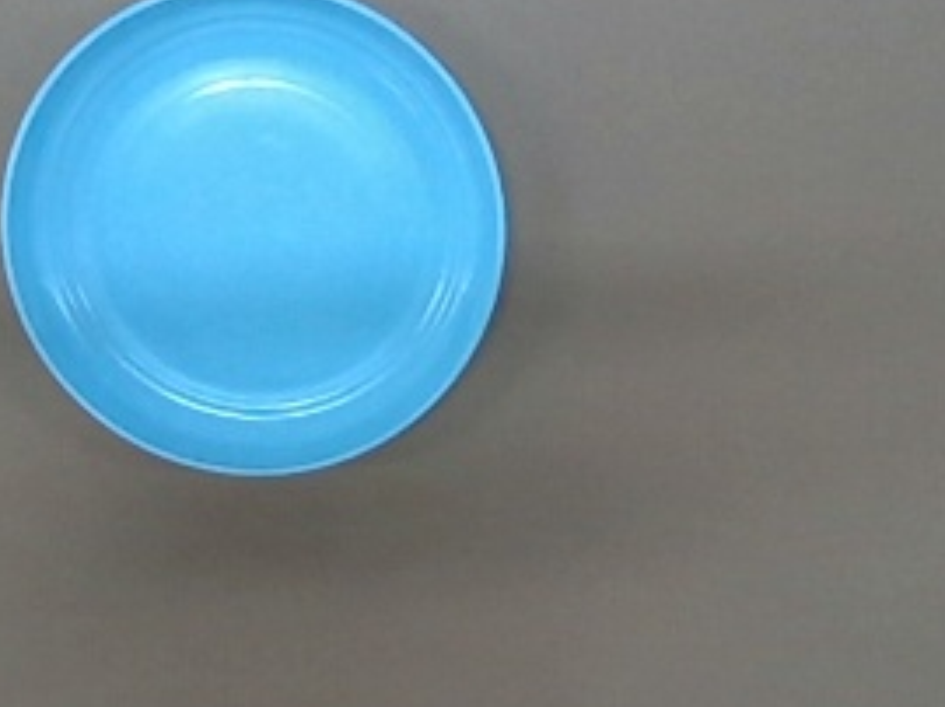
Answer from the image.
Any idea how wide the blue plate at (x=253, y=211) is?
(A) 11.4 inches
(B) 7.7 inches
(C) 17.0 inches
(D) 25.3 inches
B

